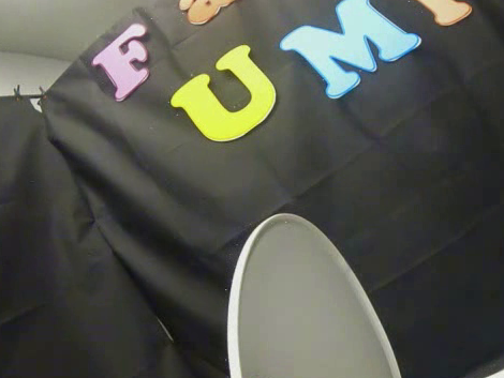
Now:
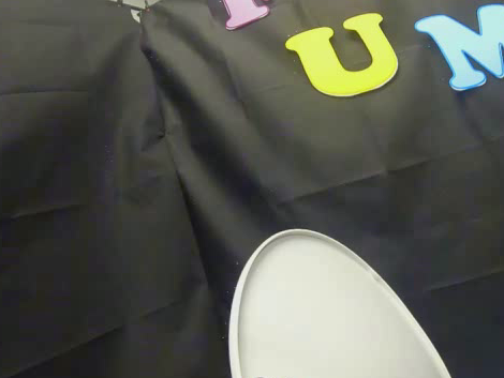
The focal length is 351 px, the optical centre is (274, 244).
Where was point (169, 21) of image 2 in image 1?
[66, 106]
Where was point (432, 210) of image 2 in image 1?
[349, 220]
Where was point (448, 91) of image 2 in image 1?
[328, 102]
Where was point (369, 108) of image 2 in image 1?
[261, 143]
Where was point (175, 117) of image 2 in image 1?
[97, 200]
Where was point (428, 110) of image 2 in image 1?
[314, 127]
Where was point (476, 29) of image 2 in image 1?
[339, 29]
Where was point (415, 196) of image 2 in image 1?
[328, 212]
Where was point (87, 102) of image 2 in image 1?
[16, 208]
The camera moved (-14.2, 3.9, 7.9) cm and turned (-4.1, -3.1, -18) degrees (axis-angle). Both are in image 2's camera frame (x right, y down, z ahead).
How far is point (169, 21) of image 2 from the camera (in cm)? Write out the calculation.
Match in image 1: (66, 106)
Lens distortion: too large to triangulate
Depth ≈ 98.5 cm
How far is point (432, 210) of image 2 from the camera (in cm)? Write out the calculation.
Match in image 1: (349, 220)
Lens distortion: too large to triangulate
Depth ≈ 89.2 cm
